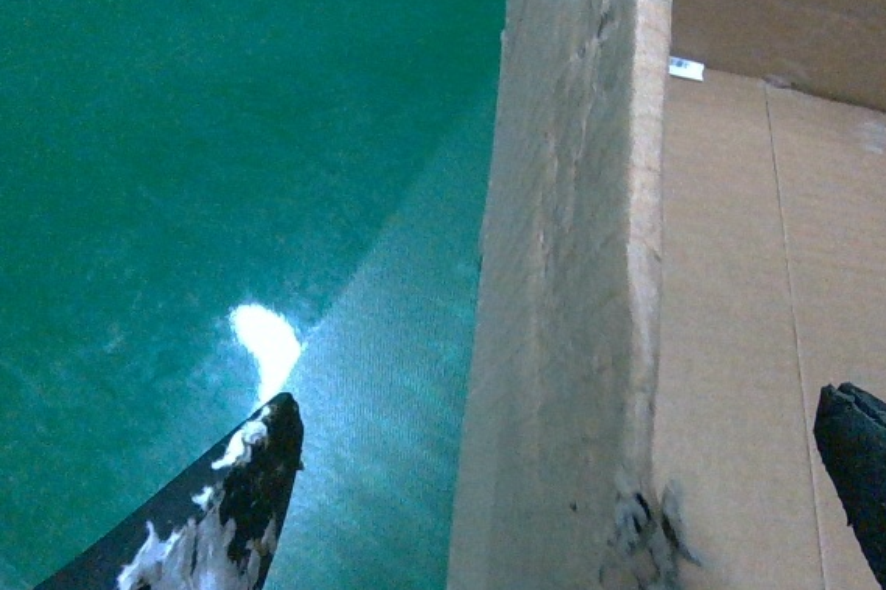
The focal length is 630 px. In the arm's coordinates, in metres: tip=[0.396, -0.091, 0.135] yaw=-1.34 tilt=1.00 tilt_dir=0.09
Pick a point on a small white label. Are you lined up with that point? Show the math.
Small white label: pixel (682, 69)
Going straight down, the gripper lands at: (568, 413)
Offset right in the picture ≈ 0.120 m
Offset up in the picture ≈ 0.230 m
Picture right, in the arm's axes = (cos(yaw), sin(yaw)) = (cos(-1.34), sin(-1.34)) = (0.229, -0.973)
Picture up, in the arm's axes = (-sin(yaw), cos(yaw)) = (0.973, 0.229)
Move = offset right * picture right + offset up * picture up = 0.120 * (0.229, -0.973) + 0.230 * (0.973, 0.229) = (0.251, -0.064) m
Goal = tip + move = (0.396, -0.091) + (0.251, -0.064) = (0.647, -0.155) m
Length of the move = sqrt(0.251^2 + (-0.064)^2) = 0.259 m
Lined up (within 0.02 m)? 0.259 >= 0.02, so no
